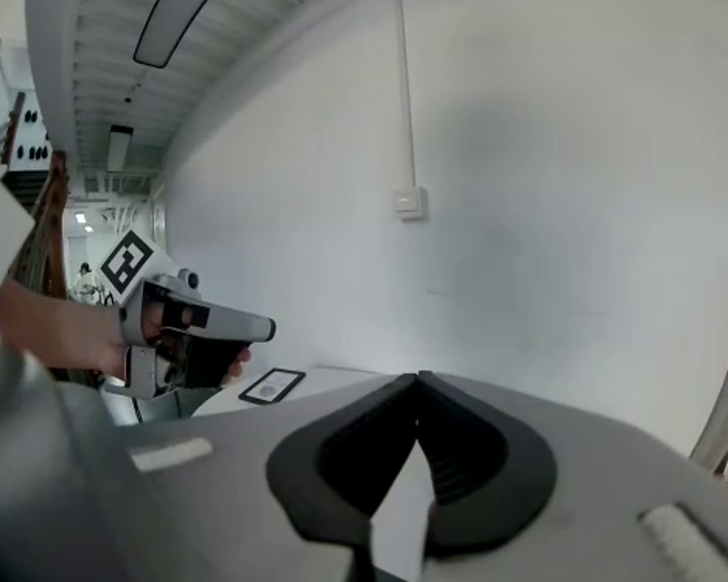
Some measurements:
So how far away from us is pixel <588, 120> in this picture? About 300 mm.
how far is it pixel <556, 67> to pixel <301, 343> The distance is about 1327 mm.
In this image, which is closer: pixel <310, 72> or pixel <493, 263>? Should be pixel <493, 263>.
What's the range from the camera to pixel <335, 83>? Somewhere near 686 mm.
So which is further, pixel <301, 343> or pixel <556, 67>? pixel <301, 343>
What distance is pixel <283, 252> from the camera at? Around 1007 mm.
In the actual world, pixel <283, 252> is how far from pixel <310, 72>? It comes to 775 mm.
Measure pixel <493, 263> to pixel <588, 120>, straight line. 446 mm
